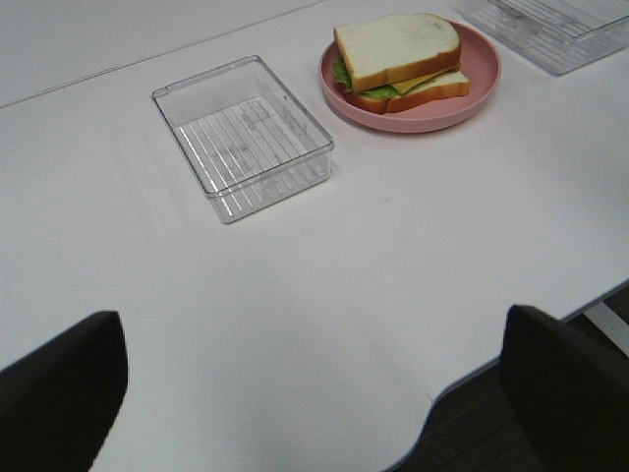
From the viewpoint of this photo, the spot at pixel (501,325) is 38.1 cm away.
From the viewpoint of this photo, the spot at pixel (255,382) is 36.7 cm away.
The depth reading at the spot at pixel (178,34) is 71.6 cm.
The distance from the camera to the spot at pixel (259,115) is 57.7 cm.
